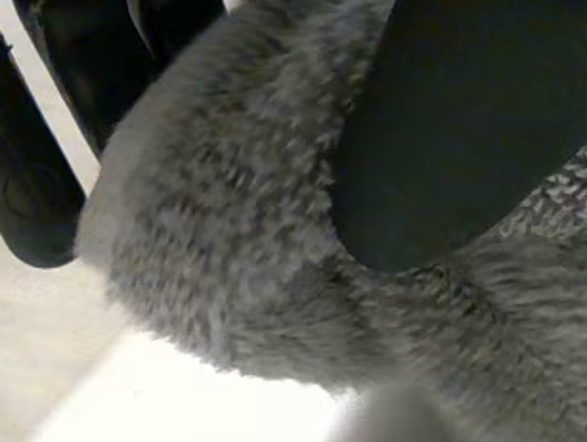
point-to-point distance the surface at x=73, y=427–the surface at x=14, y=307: 14.2 centimeters
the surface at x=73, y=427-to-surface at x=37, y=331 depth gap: 9.3 centimeters
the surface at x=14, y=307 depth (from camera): 65.5 centimeters
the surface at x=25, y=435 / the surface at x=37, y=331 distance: 9.2 centimeters
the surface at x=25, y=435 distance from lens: 62.0 centimeters
